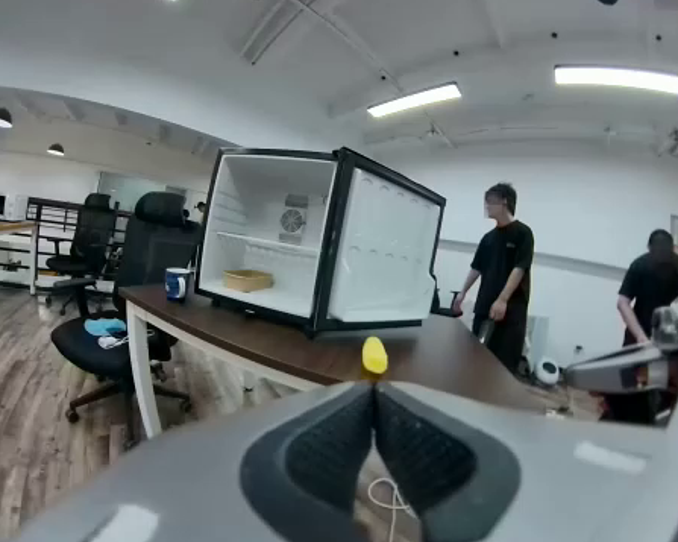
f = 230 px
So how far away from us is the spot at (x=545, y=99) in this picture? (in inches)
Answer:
Its depth is about 66.1 in.
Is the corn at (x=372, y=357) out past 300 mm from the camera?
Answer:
Yes.
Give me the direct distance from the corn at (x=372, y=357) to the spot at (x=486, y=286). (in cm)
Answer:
approx 139.4 cm
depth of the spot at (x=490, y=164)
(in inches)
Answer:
Maybe 109.9 in.
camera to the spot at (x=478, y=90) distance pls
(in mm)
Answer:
It's roughly 2062 mm from the lens.
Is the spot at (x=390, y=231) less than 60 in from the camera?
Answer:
Yes.
